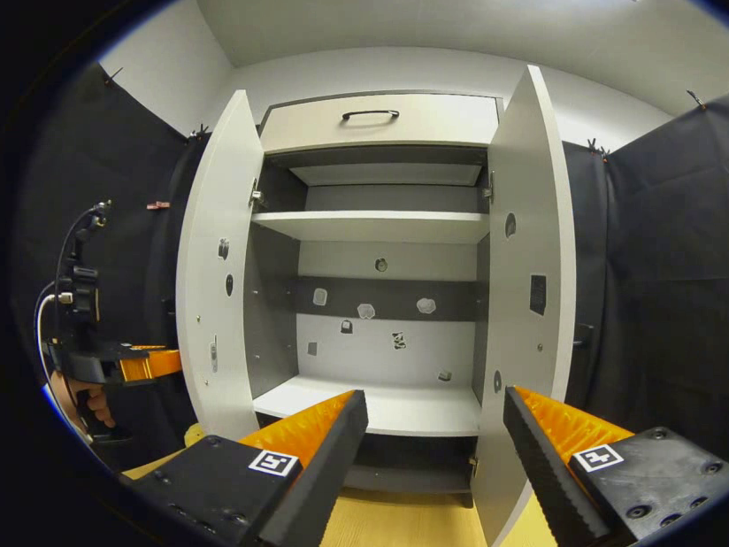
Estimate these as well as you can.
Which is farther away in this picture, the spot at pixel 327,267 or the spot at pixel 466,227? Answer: the spot at pixel 327,267
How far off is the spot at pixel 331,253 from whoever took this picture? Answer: 34.1 inches
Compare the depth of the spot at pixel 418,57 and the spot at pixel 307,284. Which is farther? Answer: the spot at pixel 418,57
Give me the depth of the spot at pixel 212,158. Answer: 14.2 inches
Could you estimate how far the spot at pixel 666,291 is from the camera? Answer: 22.2 inches
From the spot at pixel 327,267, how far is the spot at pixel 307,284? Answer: 3.5 inches
